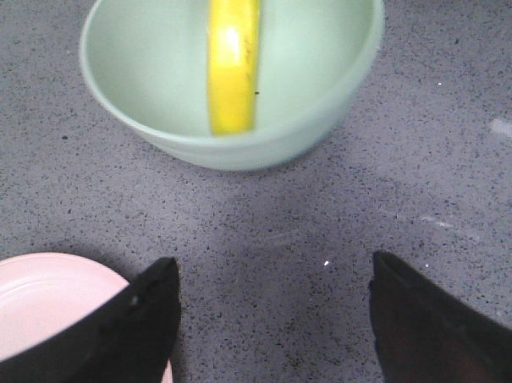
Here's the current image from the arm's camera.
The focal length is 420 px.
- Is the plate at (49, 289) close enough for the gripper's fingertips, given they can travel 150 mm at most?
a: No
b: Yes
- a
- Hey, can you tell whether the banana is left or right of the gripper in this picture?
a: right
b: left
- b
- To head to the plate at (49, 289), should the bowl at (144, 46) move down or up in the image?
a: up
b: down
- b
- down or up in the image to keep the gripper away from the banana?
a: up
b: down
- b
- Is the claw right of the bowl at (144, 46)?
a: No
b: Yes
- b
